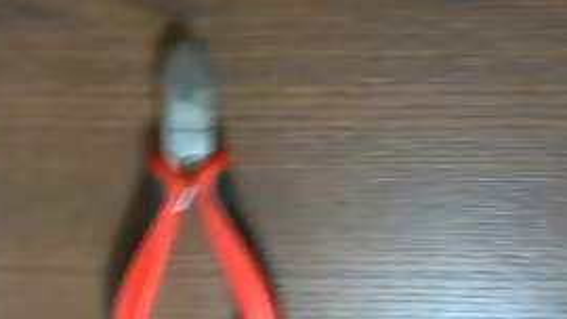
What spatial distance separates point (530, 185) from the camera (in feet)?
0.648

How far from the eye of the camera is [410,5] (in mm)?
184

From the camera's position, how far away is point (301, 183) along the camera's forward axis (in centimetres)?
19.5

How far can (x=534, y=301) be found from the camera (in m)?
0.207

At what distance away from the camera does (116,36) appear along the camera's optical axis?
0.600ft

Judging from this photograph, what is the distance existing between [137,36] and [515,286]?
130 millimetres

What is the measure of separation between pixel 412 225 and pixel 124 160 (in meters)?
0.084

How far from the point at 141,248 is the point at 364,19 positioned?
0.281ft

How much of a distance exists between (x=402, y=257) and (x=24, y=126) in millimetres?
115

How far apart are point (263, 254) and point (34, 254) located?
69 millimetres

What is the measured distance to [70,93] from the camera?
0.186 meters

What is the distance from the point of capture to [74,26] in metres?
0.182

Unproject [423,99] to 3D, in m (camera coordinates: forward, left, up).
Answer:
(0.190, -0.036, 0.016)

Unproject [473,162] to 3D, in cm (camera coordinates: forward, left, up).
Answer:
(19.5, -5.1, -0.1)

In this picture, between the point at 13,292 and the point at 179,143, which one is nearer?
the point at 179,143

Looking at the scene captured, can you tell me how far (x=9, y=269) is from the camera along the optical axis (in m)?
0.199

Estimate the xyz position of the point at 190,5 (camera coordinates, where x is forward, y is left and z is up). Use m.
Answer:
(0.182, 0.025, 0.040)

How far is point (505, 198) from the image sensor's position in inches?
7.81
